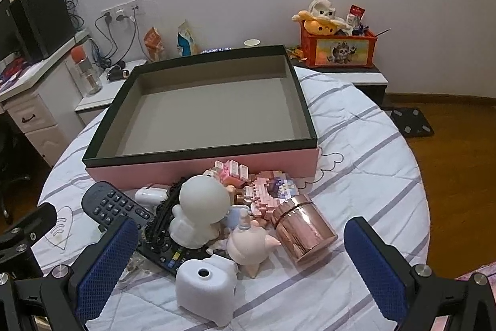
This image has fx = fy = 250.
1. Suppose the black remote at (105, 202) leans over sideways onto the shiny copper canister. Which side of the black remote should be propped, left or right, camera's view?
Right.
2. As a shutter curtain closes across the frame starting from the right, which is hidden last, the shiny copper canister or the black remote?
The black remote.
